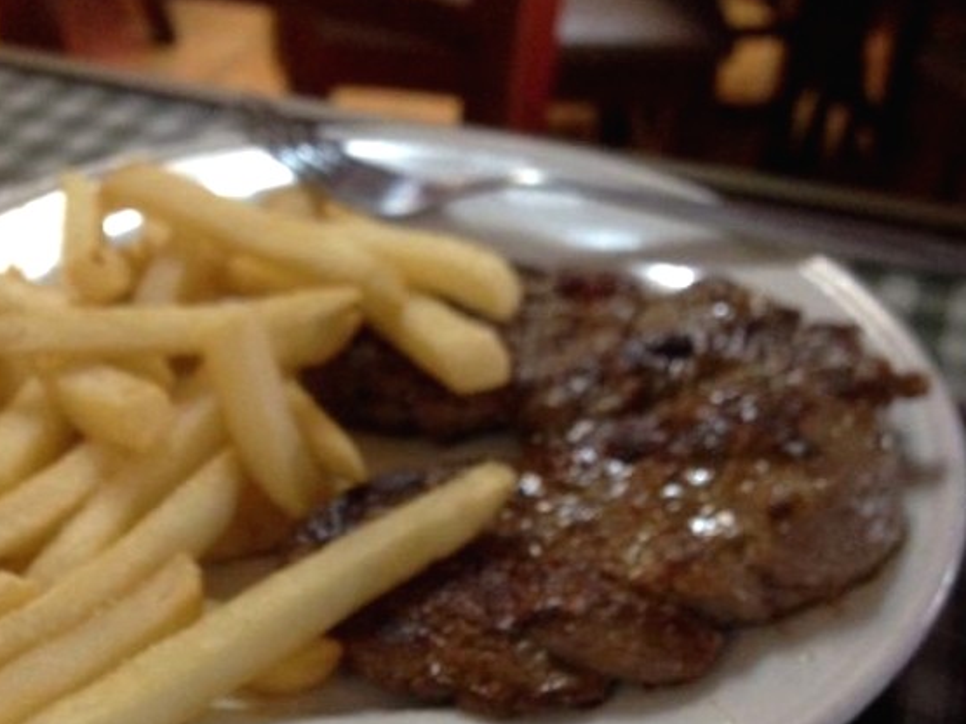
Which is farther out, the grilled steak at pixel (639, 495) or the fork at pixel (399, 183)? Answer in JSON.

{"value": "fork"}

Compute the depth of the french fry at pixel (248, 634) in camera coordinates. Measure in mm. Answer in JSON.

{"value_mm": 403}

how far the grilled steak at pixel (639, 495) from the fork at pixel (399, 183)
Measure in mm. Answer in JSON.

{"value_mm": 174}

